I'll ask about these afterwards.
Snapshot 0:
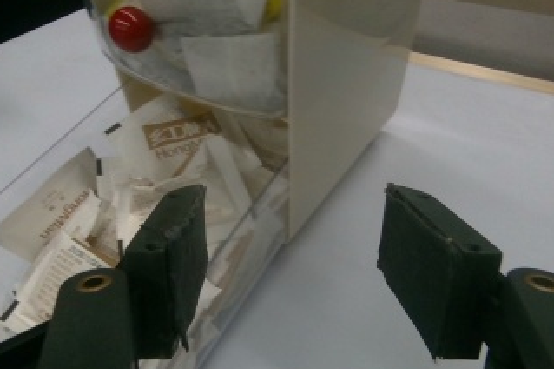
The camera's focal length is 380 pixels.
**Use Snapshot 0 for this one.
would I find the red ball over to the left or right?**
Left

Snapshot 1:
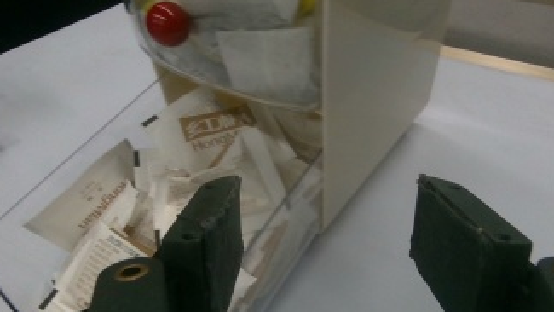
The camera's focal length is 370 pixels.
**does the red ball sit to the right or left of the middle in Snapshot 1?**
Left

